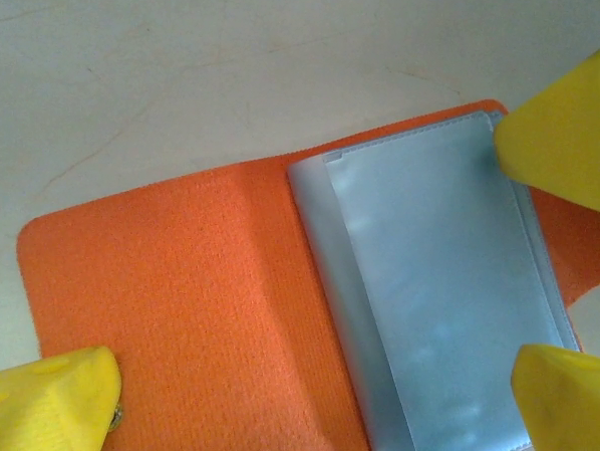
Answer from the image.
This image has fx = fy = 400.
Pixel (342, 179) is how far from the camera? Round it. 0.11 metres.
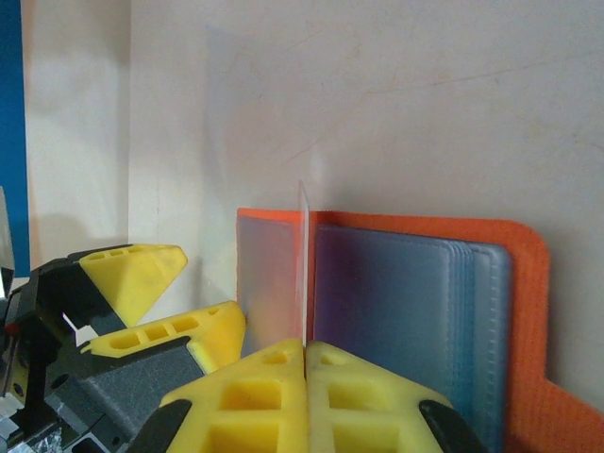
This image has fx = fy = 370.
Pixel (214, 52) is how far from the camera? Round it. 0.24 metres.
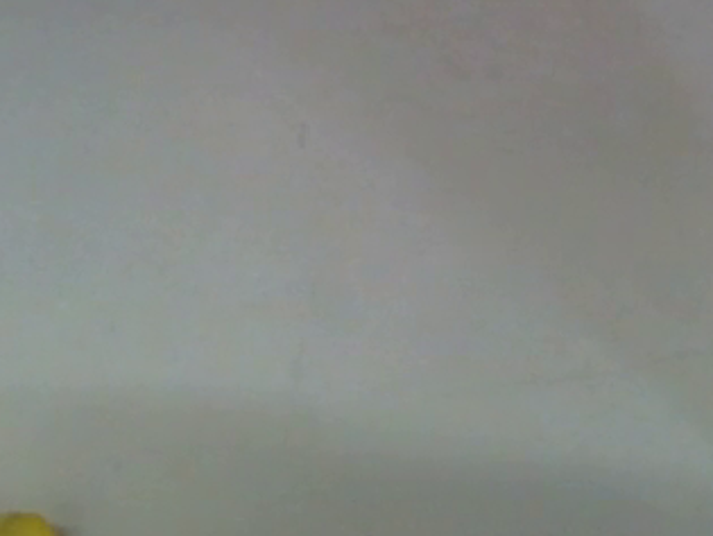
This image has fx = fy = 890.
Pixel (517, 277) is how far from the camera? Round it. 0.09 metres.
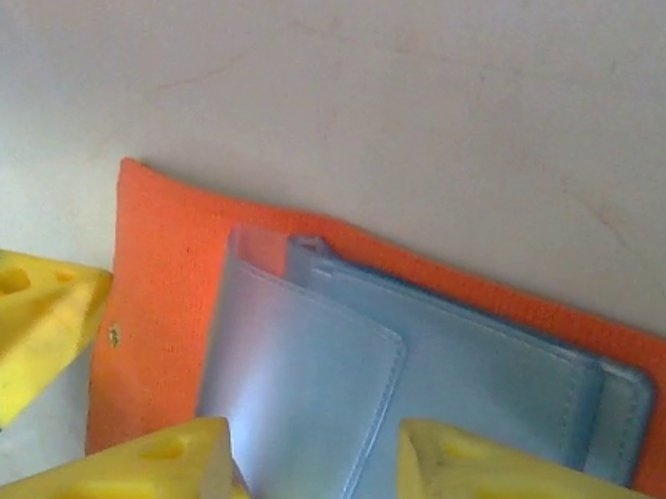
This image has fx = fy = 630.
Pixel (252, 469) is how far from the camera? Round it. 0.15 metres.
